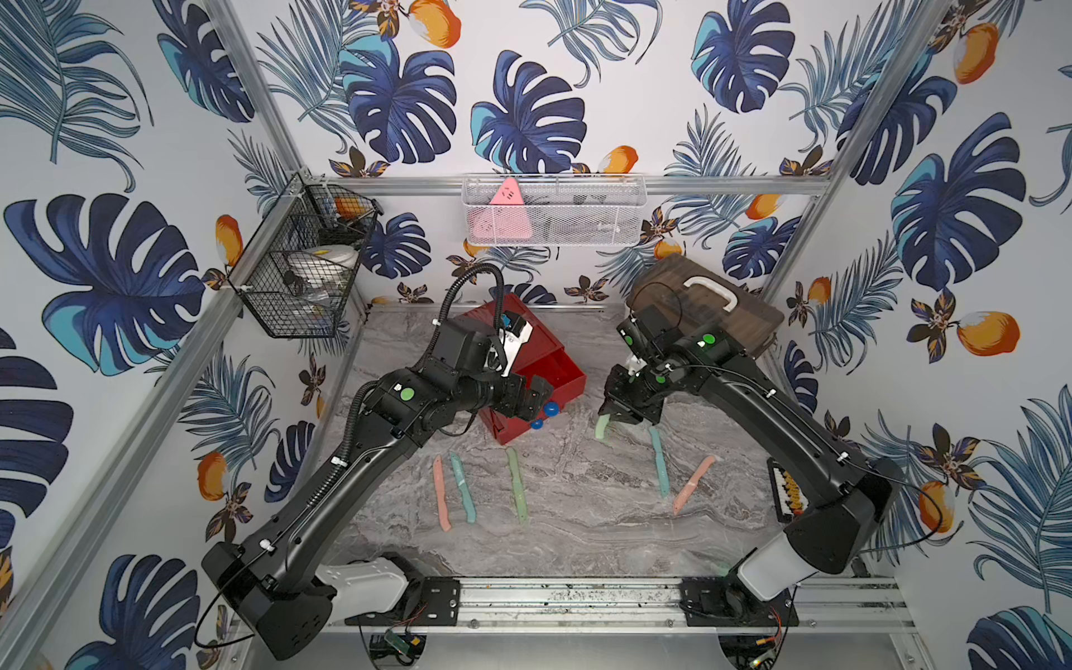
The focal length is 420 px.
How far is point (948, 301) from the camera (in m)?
0.681
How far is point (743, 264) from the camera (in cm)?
116.6
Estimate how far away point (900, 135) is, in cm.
78.9
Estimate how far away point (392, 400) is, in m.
0.464
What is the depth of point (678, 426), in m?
0.992
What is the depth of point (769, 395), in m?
0.483
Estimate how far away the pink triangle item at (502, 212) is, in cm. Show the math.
Edge pixels: (502, 184), (502, 239)
True span ≈ 11.6 cm
Apparent span = 239 − 184 = 55 px
Depth = focal length × true span ÷ apparent span = 420 × 11.6 ÷ 55 = 88.6 cm
